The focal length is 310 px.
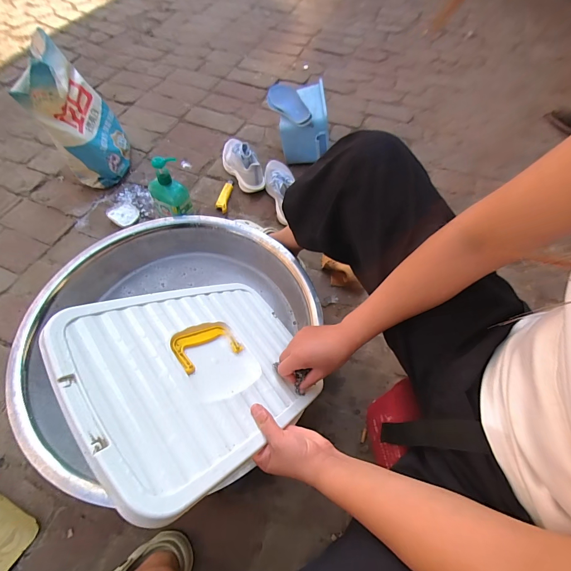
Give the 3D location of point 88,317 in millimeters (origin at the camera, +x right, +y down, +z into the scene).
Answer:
(-245, 40, 390)

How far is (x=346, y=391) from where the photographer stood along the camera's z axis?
754mm

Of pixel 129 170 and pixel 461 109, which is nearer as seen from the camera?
pixel 129 170

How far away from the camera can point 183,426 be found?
367mm

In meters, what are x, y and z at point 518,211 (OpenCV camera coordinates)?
(0.238, -0.076, 0.320)

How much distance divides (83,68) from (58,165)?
807 millimetres

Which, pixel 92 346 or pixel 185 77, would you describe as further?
pixel 185 77

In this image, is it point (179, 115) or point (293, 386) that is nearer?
point (293, 386)

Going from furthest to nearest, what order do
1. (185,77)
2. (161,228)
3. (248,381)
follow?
(185,77), (161,228), (248,381)

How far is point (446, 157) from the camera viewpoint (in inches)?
47.36

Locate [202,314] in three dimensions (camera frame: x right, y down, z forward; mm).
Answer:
(-137, 48, 517)

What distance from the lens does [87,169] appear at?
1.038 m

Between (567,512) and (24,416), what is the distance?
29.70 inches

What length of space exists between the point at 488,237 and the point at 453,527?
288 mm

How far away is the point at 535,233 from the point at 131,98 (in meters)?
1.637

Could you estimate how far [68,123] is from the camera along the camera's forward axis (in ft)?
3.116

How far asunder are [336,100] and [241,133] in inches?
18.21

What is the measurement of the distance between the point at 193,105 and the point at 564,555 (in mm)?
1626

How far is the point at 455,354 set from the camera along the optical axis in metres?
0.426

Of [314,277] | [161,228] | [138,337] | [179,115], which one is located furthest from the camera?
[179,115]

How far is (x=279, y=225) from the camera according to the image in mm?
1040

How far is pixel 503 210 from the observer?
332 millimetres

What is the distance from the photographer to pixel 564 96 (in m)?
1.459
